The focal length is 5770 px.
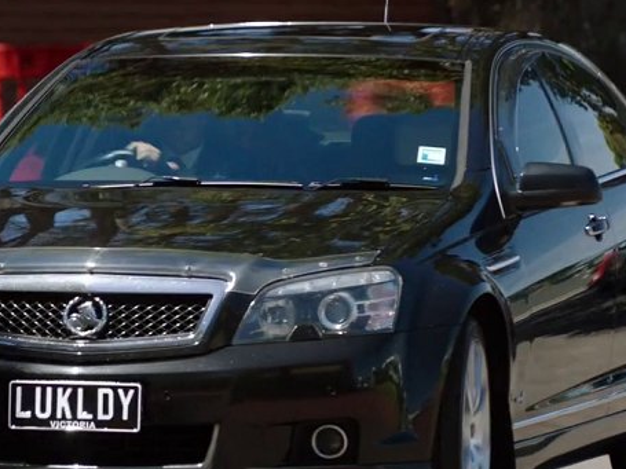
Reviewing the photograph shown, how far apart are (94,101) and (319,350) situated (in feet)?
12.1

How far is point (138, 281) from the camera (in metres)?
16.0

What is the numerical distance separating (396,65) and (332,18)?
33381 millimetres

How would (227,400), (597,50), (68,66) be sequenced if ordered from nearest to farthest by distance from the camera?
1. (227,400)
2. (68,66)
3. (597,50)

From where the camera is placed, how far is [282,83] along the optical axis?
19.0 meters

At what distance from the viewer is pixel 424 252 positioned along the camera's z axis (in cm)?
1654

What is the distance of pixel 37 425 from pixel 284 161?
244cm

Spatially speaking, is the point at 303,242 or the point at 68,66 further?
the point at 68,66

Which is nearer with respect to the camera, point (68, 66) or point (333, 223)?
point (333, 223)

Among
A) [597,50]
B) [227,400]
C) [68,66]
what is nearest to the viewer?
[227,400]

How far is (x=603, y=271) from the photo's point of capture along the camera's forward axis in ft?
63.1

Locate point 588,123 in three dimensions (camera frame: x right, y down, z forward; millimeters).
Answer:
(984, -399, 20680)

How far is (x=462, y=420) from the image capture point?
54.0ft

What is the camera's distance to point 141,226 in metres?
16.8

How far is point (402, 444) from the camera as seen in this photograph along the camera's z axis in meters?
16.1

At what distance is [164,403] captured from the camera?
15.8 meters

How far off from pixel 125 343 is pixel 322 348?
1.78ft

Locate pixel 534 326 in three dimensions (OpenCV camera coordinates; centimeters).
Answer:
(68, 28, 1786)

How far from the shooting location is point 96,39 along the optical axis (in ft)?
169

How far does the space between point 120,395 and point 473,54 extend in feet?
12.1

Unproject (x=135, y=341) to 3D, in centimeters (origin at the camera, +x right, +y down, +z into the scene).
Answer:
(-49, 30, 1593)

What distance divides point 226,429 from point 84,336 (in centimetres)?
48

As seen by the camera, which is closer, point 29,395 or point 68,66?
point 29,395
